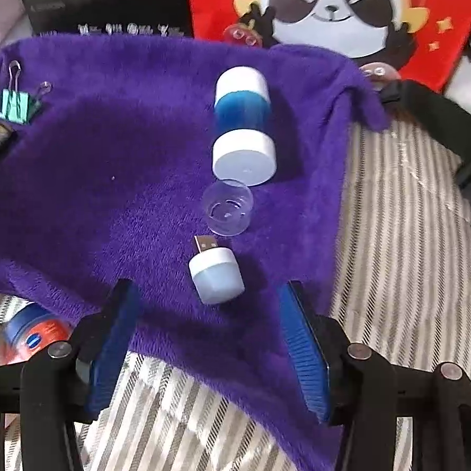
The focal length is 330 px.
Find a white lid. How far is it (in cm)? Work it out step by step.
Pixel: (242, 153)
Edges: (212, 157), (275, 157)
Apparent size = 275 - 212 = 63 px
Actual size ≈ 3.4 cm
Depth = focal length · actual size / apparent size = 330 · 3.4 / 63 = 17.8 cm
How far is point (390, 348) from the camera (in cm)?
14.4
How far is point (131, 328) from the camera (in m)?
0.102
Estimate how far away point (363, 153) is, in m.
0.211
